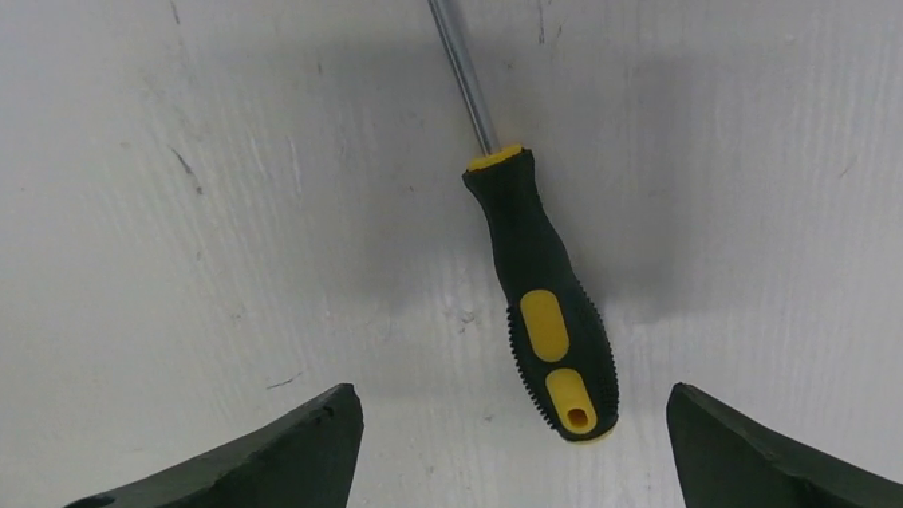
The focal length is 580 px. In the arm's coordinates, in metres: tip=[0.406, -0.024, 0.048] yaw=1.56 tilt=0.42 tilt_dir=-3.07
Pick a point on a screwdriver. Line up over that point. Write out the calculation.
Screwdriver: pixel (556, 335)
Going straight down, the gripper lands at: (516, 380)
Gap right in the picture ≈ 0.010 m
Gap up in the picture ≈ 0.015 m
Picture right, in the arm's axes = (cos(yaw), sin(yaw)) = (cos(1.56), sin(1.56)) = (0.011, 1.000)
Picture up, in the arm's axes = (-sin(yaw), cos(yaw)) = (-1.000, 0.011)
Move = gap right × picture right + gap up × picture up = 0.010 × (0.011, 1.000) + 0.015 × (-1.000, 0.011) = (-0.015, 0.010) m
New position = tip + move = (0.406, -0.024) + (-0.015, 0.010) = (0.391, -0.014) m
Length of the move = √((-0.015)² + 0.010²) = 0.018 m
Already lined up (within 0.02 m)? 0.018 < 0.02, so yes
